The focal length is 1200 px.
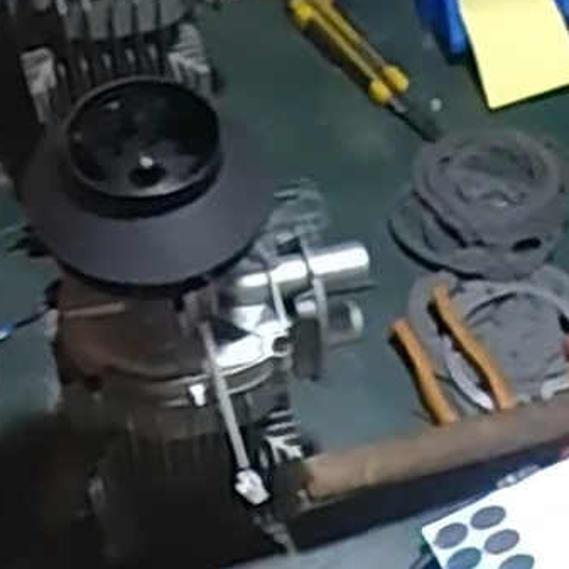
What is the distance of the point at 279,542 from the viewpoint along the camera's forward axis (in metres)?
0.769

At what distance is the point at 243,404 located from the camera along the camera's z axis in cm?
59.9

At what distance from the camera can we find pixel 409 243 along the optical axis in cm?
90.2

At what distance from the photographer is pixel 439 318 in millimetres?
853

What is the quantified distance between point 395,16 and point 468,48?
0.239 feet

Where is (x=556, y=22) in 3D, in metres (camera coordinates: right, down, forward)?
(0.215, -0.206, 0.973)

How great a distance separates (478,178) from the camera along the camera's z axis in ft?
3.044

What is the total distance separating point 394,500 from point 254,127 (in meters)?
0.366

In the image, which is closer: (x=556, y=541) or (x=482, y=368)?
(x=556, y=541)

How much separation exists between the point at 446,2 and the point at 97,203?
0.536m

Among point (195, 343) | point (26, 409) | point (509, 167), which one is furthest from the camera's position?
point (509, 167)

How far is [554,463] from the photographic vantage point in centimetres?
75.8

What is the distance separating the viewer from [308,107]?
1.002 metres

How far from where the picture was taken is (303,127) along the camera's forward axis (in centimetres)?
99.4

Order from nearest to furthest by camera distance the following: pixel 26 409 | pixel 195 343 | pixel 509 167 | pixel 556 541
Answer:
1. pixel 195 343
2. pixel 556 541
3. pixel 26 409
4. pixel 509 167

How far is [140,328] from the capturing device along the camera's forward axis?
0.599 metres

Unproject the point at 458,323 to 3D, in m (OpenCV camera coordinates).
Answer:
(0.123, 0.028, 0.850)

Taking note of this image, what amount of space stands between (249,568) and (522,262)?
30.1cm

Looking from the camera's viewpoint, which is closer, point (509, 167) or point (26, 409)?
point (26, 409)

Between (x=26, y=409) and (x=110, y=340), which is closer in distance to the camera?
(x=110, y=340)

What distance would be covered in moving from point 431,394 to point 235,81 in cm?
34.3

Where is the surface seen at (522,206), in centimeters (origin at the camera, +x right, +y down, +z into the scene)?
(17.8, -5.7, 90.5)

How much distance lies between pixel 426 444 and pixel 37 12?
0.361 metres
